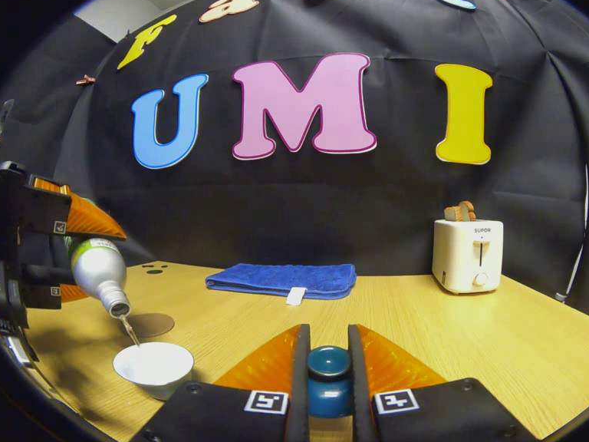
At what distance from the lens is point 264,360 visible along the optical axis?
3.88 inches

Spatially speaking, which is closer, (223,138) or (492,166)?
(492,166)

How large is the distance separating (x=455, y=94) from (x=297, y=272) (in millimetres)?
689

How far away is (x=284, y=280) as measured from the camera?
1.927 feet

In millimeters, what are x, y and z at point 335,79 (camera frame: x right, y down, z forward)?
(95, -426, 548)

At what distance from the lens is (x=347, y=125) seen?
22.62 inches

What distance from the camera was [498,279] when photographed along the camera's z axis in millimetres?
365

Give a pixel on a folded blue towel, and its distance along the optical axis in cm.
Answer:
[281,278], 60.2 cm

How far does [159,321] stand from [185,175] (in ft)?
1.772

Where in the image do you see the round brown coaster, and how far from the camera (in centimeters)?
(151, 323), 35.5 centimeters

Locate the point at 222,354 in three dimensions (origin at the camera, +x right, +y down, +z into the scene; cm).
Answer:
(-10.3, 20.1, 27.7)

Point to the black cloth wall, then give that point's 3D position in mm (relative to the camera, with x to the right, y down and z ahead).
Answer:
(326, 200), at (84, -62, 651)

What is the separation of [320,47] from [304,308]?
0.762 m

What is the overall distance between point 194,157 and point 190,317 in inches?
21.56

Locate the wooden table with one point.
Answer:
(525,354)

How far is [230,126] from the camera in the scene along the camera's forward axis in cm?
67.2

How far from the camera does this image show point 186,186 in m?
0.752

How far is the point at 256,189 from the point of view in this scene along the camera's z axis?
0.697 metres

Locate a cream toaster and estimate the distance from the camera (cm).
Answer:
(467, 254), 38.9 cm

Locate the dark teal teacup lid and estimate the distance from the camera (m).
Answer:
(328, 380), 0.089 m

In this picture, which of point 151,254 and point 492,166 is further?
point 151,254

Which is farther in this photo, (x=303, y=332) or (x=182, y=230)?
(x=182, y=230)

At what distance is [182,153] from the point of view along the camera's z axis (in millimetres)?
725
